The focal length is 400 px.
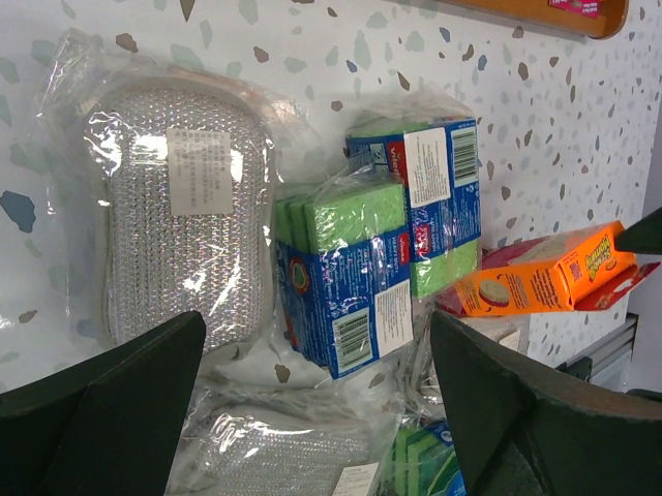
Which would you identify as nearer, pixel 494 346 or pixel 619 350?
pixel 494 346

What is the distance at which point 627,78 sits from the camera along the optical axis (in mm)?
565

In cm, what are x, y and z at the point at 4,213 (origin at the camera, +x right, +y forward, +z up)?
(-16.5, 19.8, 1.9)

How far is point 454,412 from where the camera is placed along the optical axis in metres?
0.118

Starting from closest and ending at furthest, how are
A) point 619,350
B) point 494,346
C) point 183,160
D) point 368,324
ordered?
point 494,346, point 183,160, point 368,324, point 619,350

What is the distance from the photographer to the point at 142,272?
7.32 inches

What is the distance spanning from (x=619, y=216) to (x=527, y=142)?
12.30 inches

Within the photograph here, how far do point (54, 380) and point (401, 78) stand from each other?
317 millimetres

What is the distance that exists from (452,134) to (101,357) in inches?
9.93

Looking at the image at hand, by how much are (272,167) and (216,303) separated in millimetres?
78

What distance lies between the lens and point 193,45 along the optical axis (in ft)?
0.765

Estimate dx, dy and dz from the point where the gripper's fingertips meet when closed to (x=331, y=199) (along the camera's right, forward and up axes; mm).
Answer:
(4, 92, 55)

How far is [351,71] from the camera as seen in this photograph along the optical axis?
0.299 metres

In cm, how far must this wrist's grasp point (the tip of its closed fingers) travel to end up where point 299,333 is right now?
13.8

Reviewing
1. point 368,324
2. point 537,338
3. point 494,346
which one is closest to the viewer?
point 494,346

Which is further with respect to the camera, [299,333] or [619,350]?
[619,350]

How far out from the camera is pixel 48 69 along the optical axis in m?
0.197

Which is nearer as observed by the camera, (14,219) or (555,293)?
(14,219)

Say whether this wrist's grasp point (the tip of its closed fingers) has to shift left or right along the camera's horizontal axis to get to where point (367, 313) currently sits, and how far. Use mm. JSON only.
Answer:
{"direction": "right", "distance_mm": 28}

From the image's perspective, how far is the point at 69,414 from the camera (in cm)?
7.2

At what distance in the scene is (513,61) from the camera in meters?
0.408

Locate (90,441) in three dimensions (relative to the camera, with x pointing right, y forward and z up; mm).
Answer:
(-48, 78, -37)

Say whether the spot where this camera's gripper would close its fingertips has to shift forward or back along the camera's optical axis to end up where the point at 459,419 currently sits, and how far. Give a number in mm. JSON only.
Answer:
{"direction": "back", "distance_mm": 35}

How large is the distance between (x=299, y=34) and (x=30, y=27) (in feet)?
0.490

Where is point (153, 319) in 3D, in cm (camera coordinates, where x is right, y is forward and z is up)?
(-8.9, 19.3, -3.3)

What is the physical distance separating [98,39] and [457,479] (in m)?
0.427

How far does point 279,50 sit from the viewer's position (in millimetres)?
264
